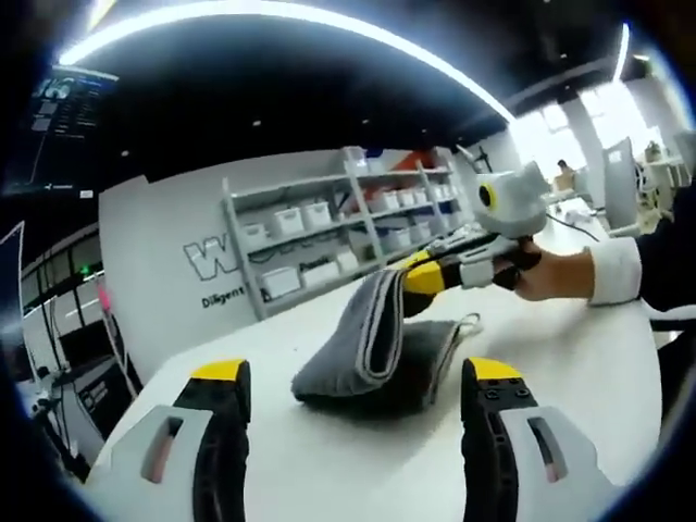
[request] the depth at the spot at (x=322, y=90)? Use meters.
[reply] 2.120m
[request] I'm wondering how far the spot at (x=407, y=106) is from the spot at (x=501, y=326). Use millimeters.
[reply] 3706mm
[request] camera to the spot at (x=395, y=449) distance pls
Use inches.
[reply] 5.7in
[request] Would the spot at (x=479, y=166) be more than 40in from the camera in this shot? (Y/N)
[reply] Y
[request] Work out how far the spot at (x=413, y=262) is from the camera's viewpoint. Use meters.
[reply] 0.249m
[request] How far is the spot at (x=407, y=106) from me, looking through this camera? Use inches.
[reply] 115.6in
